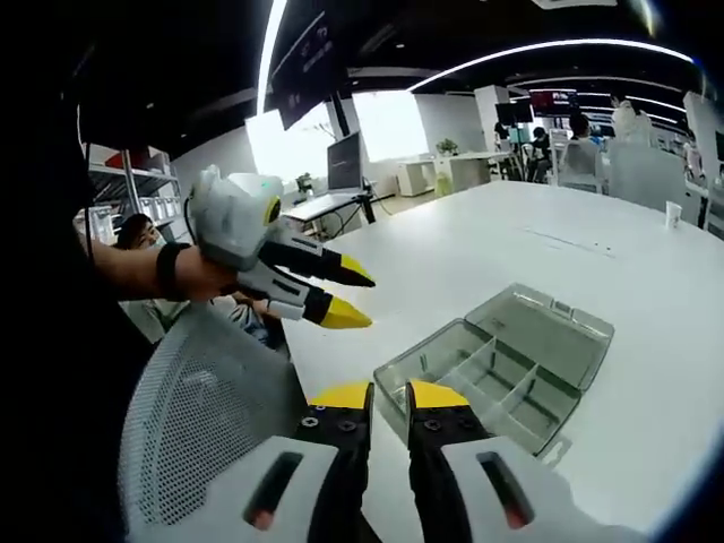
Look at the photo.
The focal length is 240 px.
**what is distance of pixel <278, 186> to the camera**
~17.8 cm

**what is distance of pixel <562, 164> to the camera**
~149.4 cm

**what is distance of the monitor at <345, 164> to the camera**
~91.1 cm

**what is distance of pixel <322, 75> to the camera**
~60.9 cm

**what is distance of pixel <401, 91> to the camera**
~435.9 cm

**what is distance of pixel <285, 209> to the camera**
~248.0 cm

